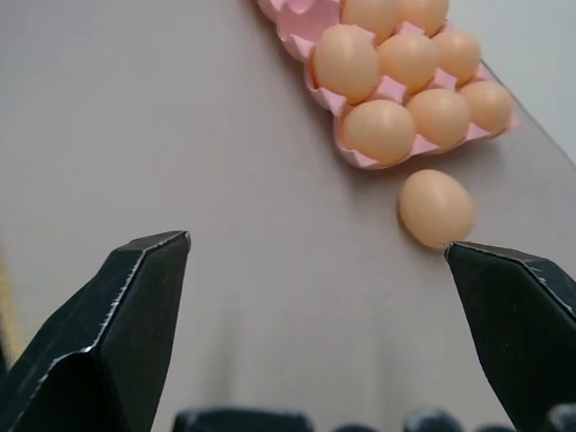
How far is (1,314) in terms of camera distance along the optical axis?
17.3 cm

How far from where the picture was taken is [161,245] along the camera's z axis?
0.082 meters

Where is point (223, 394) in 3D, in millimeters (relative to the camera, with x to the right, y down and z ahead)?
(-27, 76, 177)

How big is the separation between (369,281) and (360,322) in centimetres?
2.4

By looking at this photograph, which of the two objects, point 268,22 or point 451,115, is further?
point 268,22

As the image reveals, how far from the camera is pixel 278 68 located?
30.3 centimetres

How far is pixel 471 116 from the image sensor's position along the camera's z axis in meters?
0.273

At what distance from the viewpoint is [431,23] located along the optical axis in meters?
0.308

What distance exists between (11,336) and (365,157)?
19.3 centimetres

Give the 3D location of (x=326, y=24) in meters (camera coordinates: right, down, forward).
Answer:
(0.027, -0.135, 0.296)

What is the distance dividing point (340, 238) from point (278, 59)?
15.2 cm

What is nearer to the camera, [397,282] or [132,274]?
[132,274]

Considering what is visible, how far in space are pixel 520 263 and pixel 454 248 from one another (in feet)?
0.081

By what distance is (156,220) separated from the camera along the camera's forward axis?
216 millimetres

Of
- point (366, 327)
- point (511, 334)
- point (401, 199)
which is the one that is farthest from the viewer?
point (401, 199)

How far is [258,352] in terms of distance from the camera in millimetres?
189

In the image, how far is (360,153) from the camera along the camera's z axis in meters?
0.242
